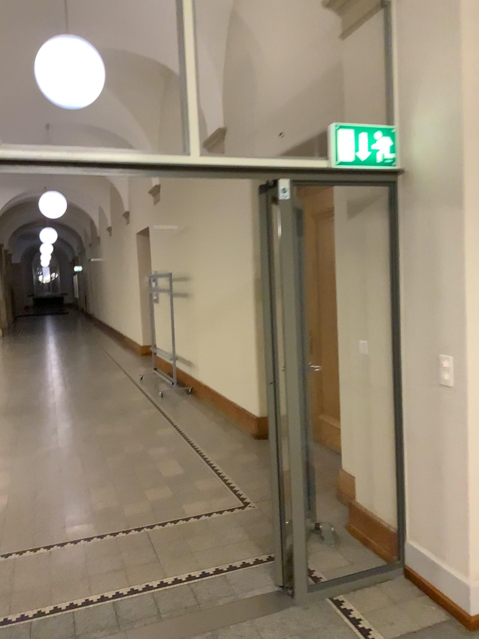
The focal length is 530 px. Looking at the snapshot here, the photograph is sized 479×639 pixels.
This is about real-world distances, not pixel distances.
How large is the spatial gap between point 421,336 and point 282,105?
255cm

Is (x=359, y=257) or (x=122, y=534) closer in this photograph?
(x=359, y=257)

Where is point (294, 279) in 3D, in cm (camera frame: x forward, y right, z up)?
(256, 27, 16)

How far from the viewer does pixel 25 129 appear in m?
2.15

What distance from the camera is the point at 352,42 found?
2.99 m

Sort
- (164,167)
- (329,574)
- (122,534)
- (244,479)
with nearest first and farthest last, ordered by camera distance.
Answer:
(164,167), (329,574), (122,534), (244,479)

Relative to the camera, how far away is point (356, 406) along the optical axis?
3180 mm

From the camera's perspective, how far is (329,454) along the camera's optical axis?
9.08 feet

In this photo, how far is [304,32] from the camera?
3877mm

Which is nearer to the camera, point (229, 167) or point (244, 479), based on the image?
point (229, 167)

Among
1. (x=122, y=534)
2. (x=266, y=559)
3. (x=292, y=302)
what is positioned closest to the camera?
(x=292, y=302)

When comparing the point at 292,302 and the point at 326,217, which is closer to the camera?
the point at 292,302

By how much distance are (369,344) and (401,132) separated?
1.15 metres

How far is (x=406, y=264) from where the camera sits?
2680 mm

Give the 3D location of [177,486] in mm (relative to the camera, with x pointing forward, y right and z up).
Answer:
(4160, -482, -1370)

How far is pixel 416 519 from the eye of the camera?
2764 mm

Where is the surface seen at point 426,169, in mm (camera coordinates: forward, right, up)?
(2486, 884, 671)

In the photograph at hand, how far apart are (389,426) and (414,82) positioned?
5.80 ft

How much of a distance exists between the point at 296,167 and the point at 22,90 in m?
1.22

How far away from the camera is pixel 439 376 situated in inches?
98.4

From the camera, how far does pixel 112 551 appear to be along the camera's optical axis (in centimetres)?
323

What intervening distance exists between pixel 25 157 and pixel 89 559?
234cm

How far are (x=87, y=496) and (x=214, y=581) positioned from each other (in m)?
1.57
